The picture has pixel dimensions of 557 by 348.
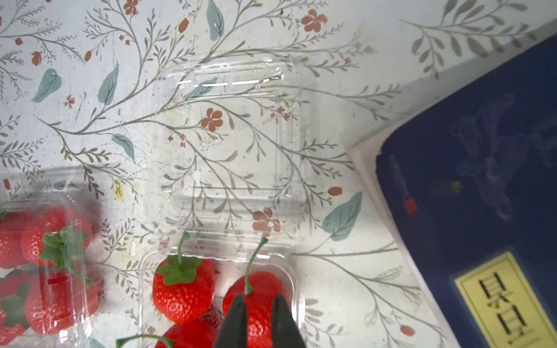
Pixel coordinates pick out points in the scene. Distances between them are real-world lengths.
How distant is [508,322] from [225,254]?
15.6cm

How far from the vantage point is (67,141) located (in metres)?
0.194

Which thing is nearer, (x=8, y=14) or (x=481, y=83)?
(x=481, y=83)

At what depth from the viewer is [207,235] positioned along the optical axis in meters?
0.179

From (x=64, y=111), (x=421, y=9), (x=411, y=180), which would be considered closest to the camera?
(x=411, y=180)

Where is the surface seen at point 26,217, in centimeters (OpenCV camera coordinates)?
(-17.2, 2.8, 16.1)

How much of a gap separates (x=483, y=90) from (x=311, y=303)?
14.9 centimetres

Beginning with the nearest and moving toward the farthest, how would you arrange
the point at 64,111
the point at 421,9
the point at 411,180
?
1. the point at 411,180
2. the point at 421,9
3. the point at 64,111

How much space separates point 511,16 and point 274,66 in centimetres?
13.6

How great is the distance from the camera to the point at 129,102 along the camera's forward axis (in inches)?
7.27

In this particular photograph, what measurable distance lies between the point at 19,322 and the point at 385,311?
9.47 inches

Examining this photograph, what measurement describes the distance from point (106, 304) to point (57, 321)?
0.121 ft

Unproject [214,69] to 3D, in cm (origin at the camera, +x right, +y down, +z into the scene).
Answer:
(-4.5, -6.9, 17.4)

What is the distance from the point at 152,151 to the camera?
183 millimetres

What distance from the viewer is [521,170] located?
0.443 feet

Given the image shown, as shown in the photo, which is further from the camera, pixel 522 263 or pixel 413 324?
pixel 413 324

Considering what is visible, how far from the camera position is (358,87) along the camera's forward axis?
0.528ft

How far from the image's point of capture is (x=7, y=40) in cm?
20.0

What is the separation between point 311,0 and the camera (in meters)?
0.163

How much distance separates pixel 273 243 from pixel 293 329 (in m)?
0.102

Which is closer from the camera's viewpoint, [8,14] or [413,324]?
[413,324]

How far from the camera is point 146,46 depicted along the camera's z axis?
18.1 centimetres

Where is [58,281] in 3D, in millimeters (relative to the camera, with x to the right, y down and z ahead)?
(-144, 66, 158)
